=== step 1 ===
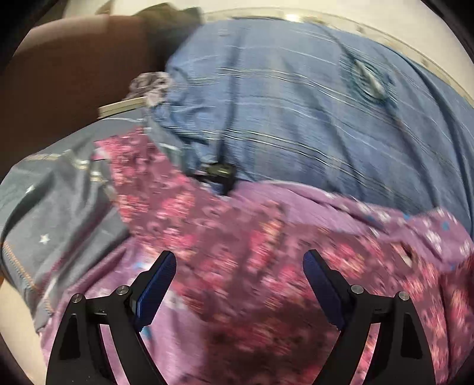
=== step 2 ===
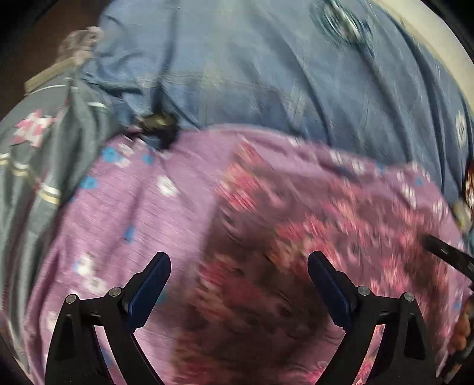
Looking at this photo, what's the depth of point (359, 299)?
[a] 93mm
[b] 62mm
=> [b] 62mm
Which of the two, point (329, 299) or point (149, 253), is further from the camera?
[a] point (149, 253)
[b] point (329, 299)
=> [a] point (149, 253)
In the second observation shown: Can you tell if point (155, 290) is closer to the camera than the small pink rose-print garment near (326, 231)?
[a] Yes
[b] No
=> [a] Yes
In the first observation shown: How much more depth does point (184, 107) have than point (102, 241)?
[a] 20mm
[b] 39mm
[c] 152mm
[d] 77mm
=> [c] 152mm
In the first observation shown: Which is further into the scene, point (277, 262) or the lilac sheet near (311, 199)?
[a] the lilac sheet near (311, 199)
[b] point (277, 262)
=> [a] the lilac sheet near (311, 199)
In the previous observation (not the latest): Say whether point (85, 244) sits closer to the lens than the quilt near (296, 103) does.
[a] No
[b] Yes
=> [b] Yes
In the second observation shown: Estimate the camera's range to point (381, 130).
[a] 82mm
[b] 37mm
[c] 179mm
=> [c] 179mm
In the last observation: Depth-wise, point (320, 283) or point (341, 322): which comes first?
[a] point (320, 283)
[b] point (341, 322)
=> [b] point (341, 322)
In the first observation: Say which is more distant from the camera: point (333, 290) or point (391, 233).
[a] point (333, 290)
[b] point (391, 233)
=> [b] point (391, 233)
